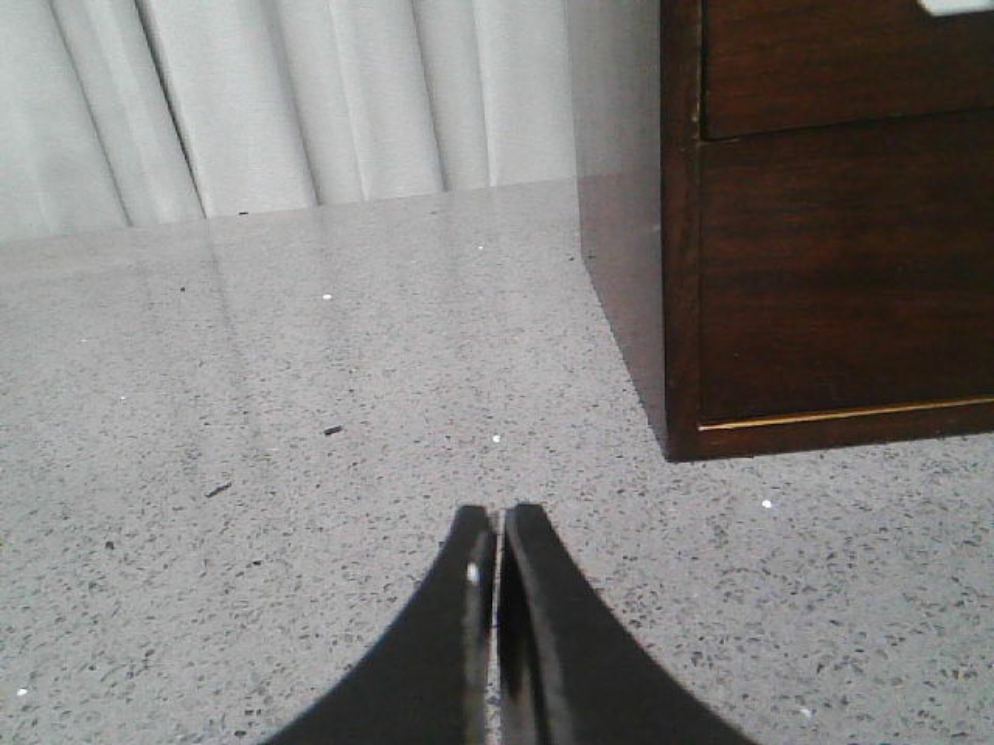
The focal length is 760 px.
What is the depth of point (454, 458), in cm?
30.1
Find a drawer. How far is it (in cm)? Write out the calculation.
Position in the image: (847, 236)
Opposite edges: (844, 125), (849, 408)
Span in pixels = sqrt((849 - 844)**2 + (408 - 125)**2) = 283 px
Real span ~ 9.8 cm
Distance = focal length * real span / span in pixels = 760 * 9.8 / 283 = 26.3 cm
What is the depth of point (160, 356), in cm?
43.3
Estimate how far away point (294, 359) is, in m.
0.408
